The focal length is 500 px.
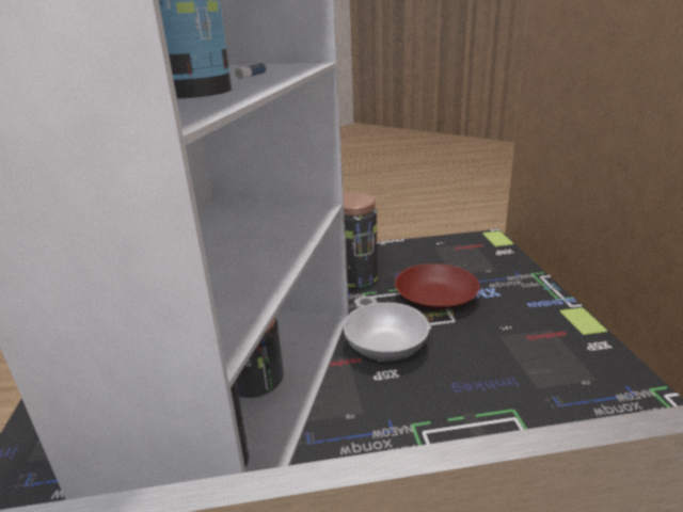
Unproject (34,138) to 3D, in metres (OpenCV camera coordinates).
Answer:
(-0.186, -0.071, 0.306)

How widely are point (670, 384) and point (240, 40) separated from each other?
2.258 ft

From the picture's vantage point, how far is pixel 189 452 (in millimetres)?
409

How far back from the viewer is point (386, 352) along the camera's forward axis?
0.64 meters

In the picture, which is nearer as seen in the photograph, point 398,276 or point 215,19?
point 215,19

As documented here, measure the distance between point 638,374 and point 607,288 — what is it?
15.1cm

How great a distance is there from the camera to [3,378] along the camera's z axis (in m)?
1.69

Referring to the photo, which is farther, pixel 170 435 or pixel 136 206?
pixel 170 435

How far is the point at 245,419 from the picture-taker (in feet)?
1.92

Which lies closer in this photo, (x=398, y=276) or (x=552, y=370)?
(x=552, y=370)

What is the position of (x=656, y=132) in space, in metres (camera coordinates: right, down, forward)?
(0.384, -0.150, 0.615)

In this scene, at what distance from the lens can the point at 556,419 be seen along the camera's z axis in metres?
0.57

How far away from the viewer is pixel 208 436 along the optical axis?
0.39 metres

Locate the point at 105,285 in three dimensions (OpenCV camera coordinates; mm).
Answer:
(-163, 20, 347)

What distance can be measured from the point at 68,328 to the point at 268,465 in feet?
0.84

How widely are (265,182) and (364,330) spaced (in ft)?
0.82

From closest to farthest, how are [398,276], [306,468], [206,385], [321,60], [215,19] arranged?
1. [306,468]
2. [206,385]
3. [215,19]
4. [321,60]
5. [398,276]

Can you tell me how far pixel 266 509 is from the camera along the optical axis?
11.18 inches

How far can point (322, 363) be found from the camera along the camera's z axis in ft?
2.20

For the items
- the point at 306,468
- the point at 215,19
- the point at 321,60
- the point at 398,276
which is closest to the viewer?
the point at 306,468

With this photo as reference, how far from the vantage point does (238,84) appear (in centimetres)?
47.0

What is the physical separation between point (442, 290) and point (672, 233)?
0.33m

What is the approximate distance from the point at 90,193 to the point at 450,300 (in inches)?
23.41
